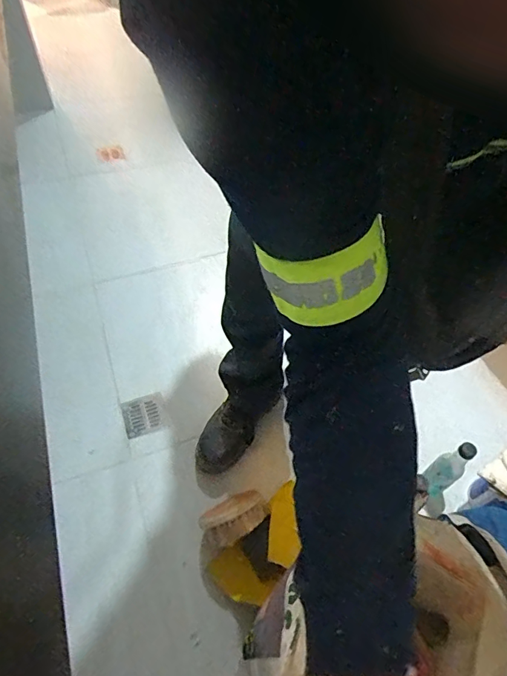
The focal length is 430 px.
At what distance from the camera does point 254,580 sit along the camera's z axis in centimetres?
87.0

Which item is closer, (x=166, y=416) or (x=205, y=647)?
(x=205, y=647)

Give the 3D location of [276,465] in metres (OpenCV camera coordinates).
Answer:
(0.053, 0.298, 1.011)

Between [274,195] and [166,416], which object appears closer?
[274,195]

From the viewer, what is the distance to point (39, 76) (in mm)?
1930

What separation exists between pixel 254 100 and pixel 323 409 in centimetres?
22.1

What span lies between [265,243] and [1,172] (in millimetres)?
449

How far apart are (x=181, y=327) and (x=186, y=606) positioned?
719 millimetres

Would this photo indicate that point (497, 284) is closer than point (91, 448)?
Yes

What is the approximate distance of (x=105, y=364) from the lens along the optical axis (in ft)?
4.09

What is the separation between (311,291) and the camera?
27.3 centimetres

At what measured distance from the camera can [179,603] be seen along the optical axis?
84.9 cm

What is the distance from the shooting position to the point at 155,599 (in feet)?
2.79

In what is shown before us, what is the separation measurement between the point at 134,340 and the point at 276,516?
0.65 metres

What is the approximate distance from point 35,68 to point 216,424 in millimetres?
1834

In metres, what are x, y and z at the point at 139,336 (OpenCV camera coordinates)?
(-0.334, -0.004, 1.268)

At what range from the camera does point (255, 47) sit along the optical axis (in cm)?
25.1

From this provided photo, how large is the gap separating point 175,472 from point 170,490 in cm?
4.3

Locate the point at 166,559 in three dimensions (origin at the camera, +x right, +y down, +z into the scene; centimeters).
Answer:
(-18.0, 45.9, 89.8)

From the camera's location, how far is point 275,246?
12.04 inches

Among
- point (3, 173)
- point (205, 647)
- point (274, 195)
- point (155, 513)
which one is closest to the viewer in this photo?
point (274, 195)

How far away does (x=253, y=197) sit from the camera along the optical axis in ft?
0.94

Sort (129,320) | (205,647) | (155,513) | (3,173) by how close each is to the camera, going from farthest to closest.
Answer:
(129,320)
(155,513)
(205,647)
(3,173)
